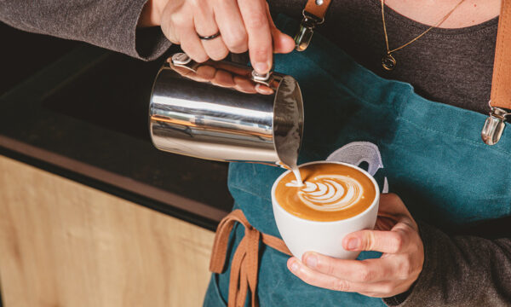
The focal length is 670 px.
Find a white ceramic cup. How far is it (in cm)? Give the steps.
Position in the image: (323, 230)
Edge pixels: (278, 231), (376, 217)
Apparent size = sqrt((376 - 278)^2 + (231 - 217)^2) = 99 px
Real size ≈ 8.0 cm
Depth = focal length * real size / apparent size = 670 * 8.0 / 99 = 54.1 cm
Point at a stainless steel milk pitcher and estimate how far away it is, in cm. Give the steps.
Position in the image: (226, 112)
Edge pixels: (151, 97), (302, 128)
Apparent size = sqrt((302 - 151)^2 + (128 - 97)^2) = 154 px
Real size ≈ 12.8 cm
Depth = focal length * real size / apparent size = 670 * 12.8 / 154 = 55.7 cm
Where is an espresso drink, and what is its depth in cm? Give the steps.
Position in the image: (325, 192)
Edge pixels: (275, 194), (376, 191)
Apparent size = sqrt((376 - 275)^2 + (194 - 191)^2) = 101 px
Real size ≈ 8.7 cm
Depth = focal length * real size / apparent size = 670 * 8.7 / 101 = 57.7 cm
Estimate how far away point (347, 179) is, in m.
0.59
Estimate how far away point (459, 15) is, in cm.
63.5
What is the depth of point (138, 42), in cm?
65.2
